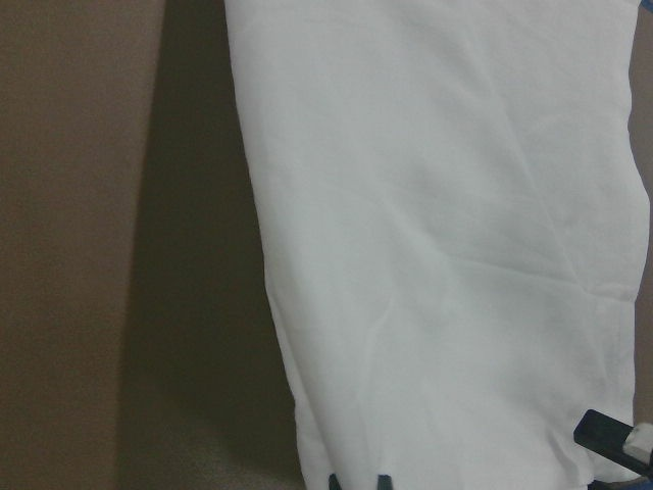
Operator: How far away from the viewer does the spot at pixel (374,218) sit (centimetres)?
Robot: 21.2 centimetres
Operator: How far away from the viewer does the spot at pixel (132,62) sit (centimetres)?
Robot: 17.8 centimetres
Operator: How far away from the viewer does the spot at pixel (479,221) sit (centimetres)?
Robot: 25.3 centimetres
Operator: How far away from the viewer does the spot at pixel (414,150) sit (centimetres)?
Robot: 23.3 centimetres
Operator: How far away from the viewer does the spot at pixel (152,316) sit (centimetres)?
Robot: 17.7 centimetres
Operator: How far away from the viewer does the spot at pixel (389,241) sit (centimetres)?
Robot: 21.7 centimetres
